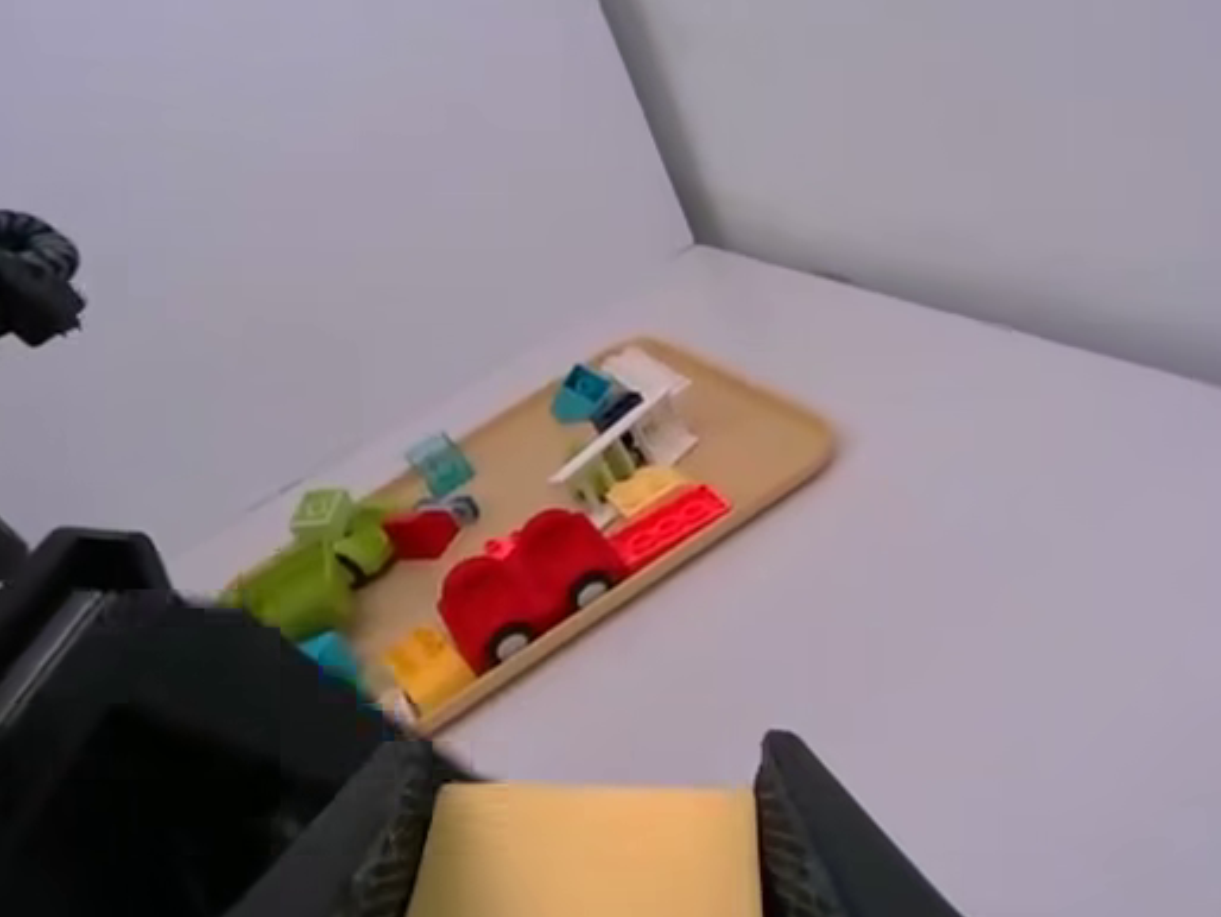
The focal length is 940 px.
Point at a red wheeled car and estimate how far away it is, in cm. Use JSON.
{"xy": [561, 566], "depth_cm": 48.3}
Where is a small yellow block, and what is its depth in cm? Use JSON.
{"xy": [635, 495], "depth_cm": 52.3}
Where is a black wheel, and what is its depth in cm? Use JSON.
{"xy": [514, 637], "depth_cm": 47.1}
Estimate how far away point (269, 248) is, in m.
0.71
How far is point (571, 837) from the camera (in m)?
0.09
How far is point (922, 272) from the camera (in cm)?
62.7
